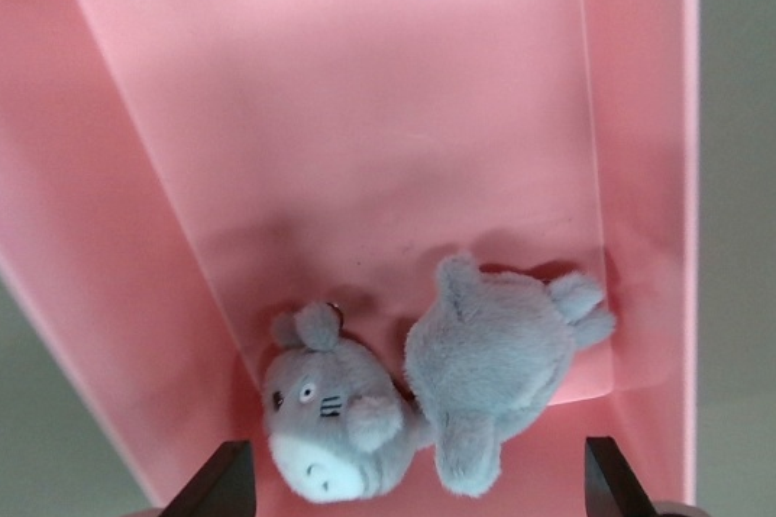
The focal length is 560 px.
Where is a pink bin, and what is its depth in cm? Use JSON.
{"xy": [268, 100], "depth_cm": 26.7}
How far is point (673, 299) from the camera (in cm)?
21.9
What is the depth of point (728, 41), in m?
0.26
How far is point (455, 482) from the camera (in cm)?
26.5
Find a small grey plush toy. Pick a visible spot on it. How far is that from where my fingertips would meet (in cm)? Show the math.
Where the fingertips would meet: pixel (419, 448), depth ≈ 16.4 cm
Small grey plush toy: pixel (490, 351), depth ≈ 27.4 cm
Ahead = object depth − fingertip depth = 27.4 − 16.4 = 11.0 cm
Right of the fingertips ≈ 2.7 cm
Down from the fingertips ≈ -0.7 cm
Straight-line distance = √(ahead² + right² + down²) = √(11.0² + 2.7² + (-0.7)²) = 11.3 cm
